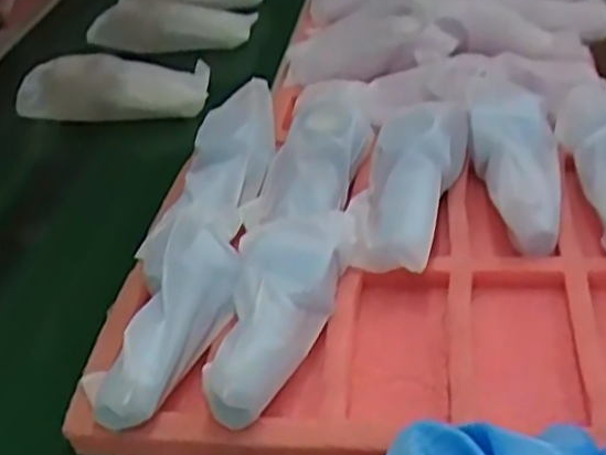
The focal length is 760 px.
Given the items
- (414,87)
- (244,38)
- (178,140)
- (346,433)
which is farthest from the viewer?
(244,38)

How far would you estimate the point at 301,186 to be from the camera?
628 millimetres

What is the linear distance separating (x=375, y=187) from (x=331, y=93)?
124mm

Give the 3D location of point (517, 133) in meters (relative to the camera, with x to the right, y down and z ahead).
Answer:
(0.177, -0.078, 0.624)

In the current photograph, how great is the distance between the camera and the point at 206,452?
48.4 centimetres

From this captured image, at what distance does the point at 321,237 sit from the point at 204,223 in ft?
0.290

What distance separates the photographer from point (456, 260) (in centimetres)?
59.4

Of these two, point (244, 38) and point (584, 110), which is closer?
point (584, 110)

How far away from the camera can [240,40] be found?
102.3cm

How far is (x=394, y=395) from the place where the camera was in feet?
1.646

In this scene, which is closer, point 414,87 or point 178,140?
point 414,87

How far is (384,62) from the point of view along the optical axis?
85.4cm

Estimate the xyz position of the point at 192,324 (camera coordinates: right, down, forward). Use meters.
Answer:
(-0.075, 0.066, 0.527)

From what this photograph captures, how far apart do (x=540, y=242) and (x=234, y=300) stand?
0.760ft

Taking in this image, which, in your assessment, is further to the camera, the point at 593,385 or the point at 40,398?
the point at 40,398

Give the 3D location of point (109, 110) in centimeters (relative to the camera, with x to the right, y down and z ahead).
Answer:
(-22.5, -13.6, 90.5)

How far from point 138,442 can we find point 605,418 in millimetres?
291

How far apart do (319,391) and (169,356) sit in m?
0.101

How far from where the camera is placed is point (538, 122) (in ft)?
2.155

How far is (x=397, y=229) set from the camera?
22.10 inches

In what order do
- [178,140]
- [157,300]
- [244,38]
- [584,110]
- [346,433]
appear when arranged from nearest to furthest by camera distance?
[346,433]
[157,300]
[584,110]
[178,140]
[244,38]

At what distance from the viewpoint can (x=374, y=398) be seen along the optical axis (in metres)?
0.502

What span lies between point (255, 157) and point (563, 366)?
31.6 centimetres
